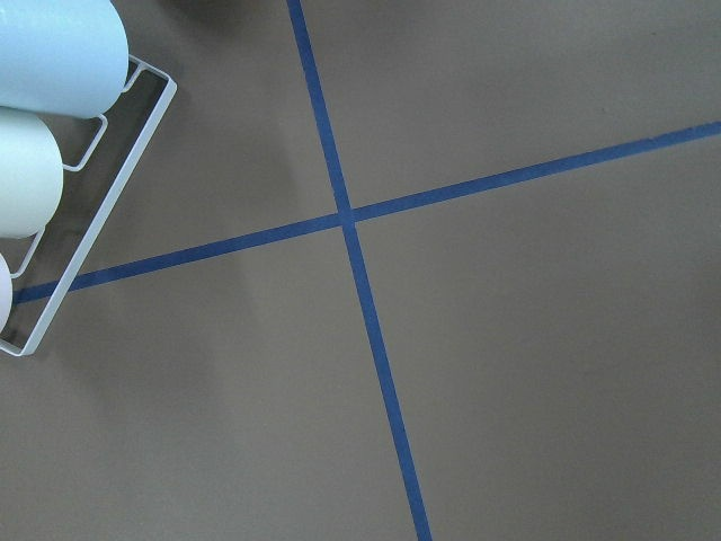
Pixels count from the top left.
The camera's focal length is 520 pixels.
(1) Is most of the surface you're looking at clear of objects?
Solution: Yes, most of the surface is clear.
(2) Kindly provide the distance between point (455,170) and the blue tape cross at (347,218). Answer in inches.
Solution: approximately 3.4 inches
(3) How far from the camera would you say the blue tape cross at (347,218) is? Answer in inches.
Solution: approximately 15.1 inches
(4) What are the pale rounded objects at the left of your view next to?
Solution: They are next to a white wire frame that looks like a rack.
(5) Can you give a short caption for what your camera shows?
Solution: Crossed blue lines on a grey-brown surface
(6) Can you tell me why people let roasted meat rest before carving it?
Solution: Resting helps the meat keep more of its juices when it is cut.
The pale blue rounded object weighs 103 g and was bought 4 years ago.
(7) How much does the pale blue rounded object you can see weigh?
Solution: The pale blue rounded object weighs 103 g.
